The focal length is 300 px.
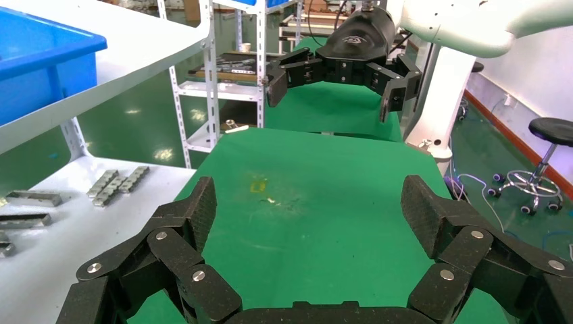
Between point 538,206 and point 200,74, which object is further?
point 538,206

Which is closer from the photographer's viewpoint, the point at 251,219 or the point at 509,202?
the point at 251,219

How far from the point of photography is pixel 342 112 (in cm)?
139.0

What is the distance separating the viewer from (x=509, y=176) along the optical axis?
2311mm

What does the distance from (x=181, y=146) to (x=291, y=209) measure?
199.5 centimetres

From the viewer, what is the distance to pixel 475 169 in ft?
7.905

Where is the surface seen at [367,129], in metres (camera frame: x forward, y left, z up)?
(1.408, -0.386, 0.174)

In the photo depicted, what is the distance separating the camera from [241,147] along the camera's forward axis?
78.3 cm

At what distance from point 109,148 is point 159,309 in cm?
227.8

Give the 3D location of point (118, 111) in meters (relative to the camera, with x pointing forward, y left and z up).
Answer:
(2.841, 1.640, 0.531)

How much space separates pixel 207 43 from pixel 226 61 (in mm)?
1080

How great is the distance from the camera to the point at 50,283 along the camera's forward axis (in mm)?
531

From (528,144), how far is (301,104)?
245.4 cm

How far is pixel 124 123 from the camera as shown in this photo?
8.635 feet

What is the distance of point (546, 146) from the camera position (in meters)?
2.451

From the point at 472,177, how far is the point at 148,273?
8.780 ft

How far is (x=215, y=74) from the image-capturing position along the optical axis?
73.6 cm

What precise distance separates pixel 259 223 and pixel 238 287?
0.454 feet

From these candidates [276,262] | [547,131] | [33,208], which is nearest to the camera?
[276,262]

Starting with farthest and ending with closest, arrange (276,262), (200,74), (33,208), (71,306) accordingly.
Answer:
(200,74) > (33,208) > (276,262) > (71,306)

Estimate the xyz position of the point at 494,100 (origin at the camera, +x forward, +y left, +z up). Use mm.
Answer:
(3191, -2275, 717)

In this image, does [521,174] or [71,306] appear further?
[521,174]

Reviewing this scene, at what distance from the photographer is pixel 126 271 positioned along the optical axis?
97 mm
